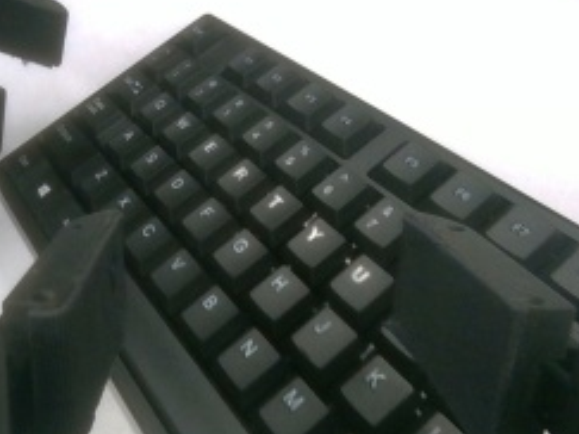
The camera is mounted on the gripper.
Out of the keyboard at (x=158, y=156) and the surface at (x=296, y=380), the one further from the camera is the keyboard at (x=158, y=156).
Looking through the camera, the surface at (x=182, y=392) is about 14.2 cm away.
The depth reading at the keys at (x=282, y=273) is 15.6 cm.
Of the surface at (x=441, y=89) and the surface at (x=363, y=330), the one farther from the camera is the surface at (x=441, y=89).
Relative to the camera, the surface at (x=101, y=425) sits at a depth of 15.7 cm.
